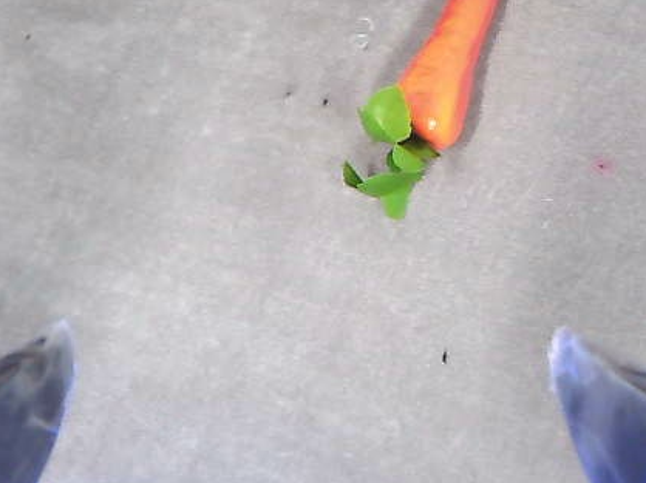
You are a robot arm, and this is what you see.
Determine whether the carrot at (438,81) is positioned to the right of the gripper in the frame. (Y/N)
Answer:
Y
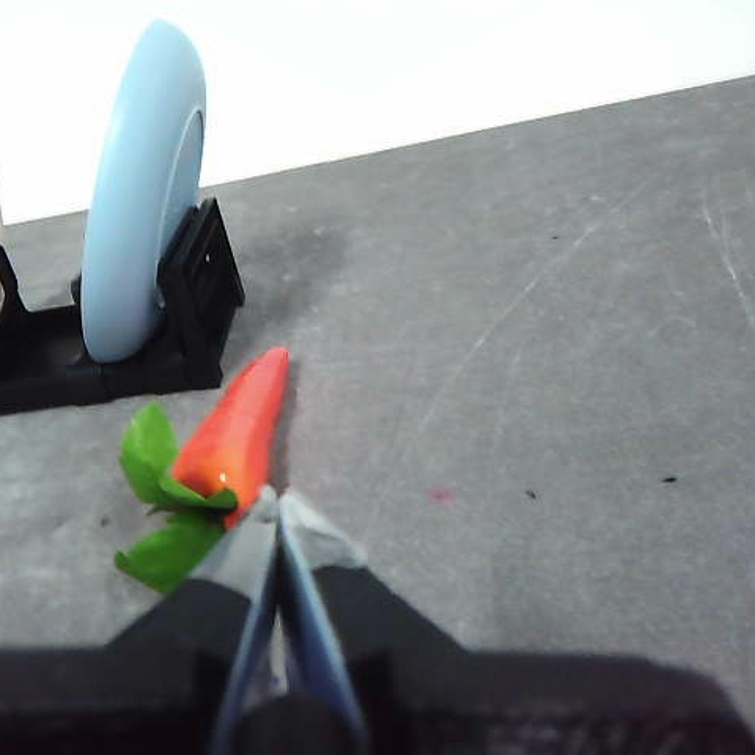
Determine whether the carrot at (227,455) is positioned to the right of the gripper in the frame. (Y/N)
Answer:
N
